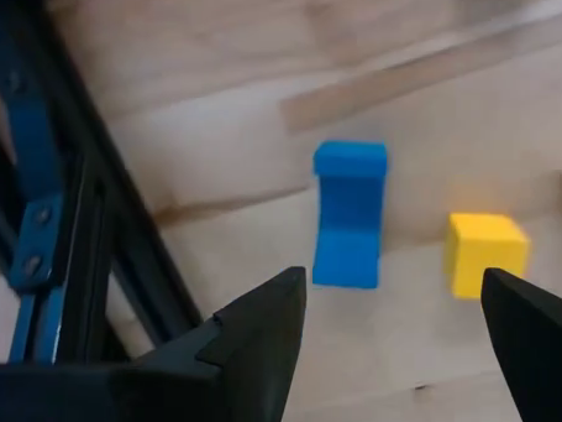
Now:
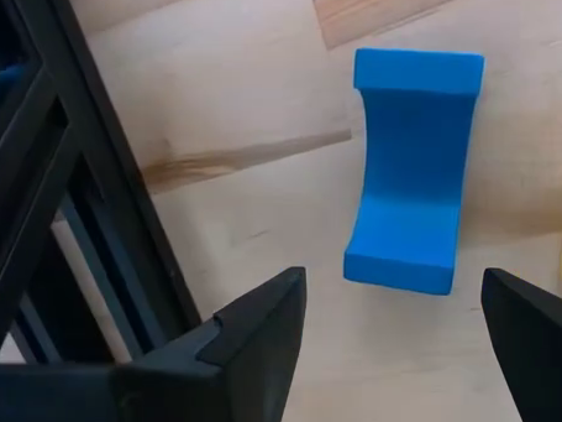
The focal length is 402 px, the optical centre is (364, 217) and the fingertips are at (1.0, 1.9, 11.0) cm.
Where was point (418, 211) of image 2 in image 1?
[355, 235]
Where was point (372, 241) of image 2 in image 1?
[329, 259]
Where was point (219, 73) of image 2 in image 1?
[212, 148]
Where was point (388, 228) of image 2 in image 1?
[338, 249]
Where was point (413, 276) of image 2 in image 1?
[355, 277]
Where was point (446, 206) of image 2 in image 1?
[372, 230]
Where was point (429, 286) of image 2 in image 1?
[364, 283]
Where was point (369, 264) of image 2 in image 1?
[328, 273]
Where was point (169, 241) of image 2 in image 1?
[176, 265]
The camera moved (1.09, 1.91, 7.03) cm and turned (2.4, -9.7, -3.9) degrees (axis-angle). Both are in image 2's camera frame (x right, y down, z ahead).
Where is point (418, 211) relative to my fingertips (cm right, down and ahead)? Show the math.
Match in image 1: (355, 235)
Lens distortion: small
Corrected for the turn = (355, 235) rotated by (-2.4, 9.7, 3.9) degrees = (422, 254)
Shift in y = 254 - 211 = 43 px
Pixels from centre = 254 - 217 = 37 px
Depth = (focal length · move down - pixels from centre · move ahead) / shift = (402 · 1.91 - 37 · 7.03) / 43 = (767.82 - 260.11) / 43 = 507.71 / 43 = 11.8 cm
Right of the camera = (x - centre x) · depth / focal length = (418 - 364) · 11.8 / 402 = 1.6 cm
Down from the camera = (y - centre y) · depth / focal length = (211 - 217) · 11.8 / 402 = -0.2 cm
From the fingertips = (right, down, depth) - fingertips = (1.6, -0.2, 11.8) - (1.0, 1.9, 11.0) = (0.6, -2.1, 0.8) cm
Would closing now pinch that exact spot? no
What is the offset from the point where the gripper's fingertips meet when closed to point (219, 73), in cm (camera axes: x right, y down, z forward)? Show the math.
Match in image 1: (212, 148)
Lens distortion: small
Corrected for the turn = (212, 148) rotated by (-2.4, 9.7, 3.9) degrees = (291, 161)
Shift in y = 161 - 73 = 88 px
Pixels from centre = 161 - 217 = -56 px
Depth = (focal length · move down - pixels from centre · move ahead) / shift = (402 · 1.91 - (-56) · 7.03) / 88 = (767.82 - (-393.68)) / 88 = 1161.5 / 88 = 13.2 cm
Right of the camera = (x - centre x) · depth / focal length = (219 - 364) · 13.2 / 402 = -4.8 cm
Down from the camera = (y - centre y) · depth / focal length = (73 - 217) · 13.2 / 402 = -4.7 cm
From the fingertips = (right, down, depth) - fingertips = (-4.8, -4.7, 13.2) - (1.0, 1.9, 11.0) = (-5.8, -6.6, 2.2) cm
Would closing now pinch that exact spot? no
